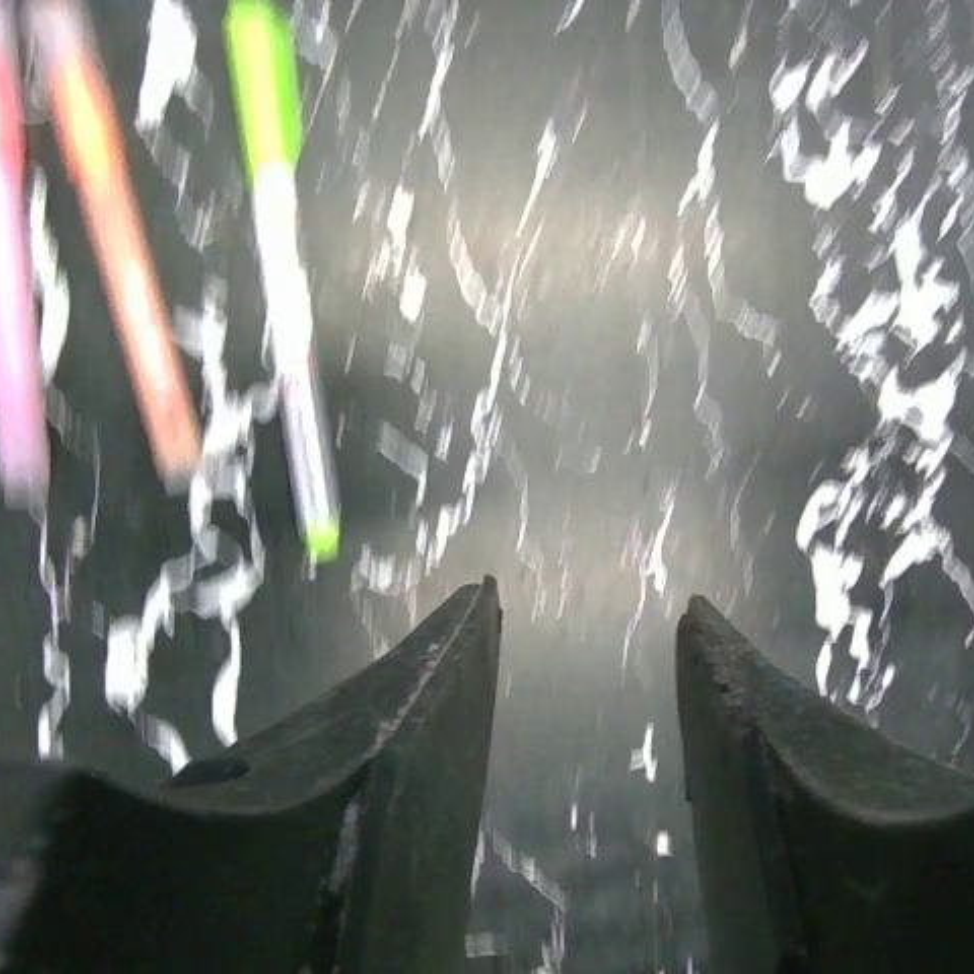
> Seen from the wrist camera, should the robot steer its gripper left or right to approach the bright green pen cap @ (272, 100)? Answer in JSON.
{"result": "left"}
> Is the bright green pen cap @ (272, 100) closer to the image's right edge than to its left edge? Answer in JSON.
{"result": "no"}
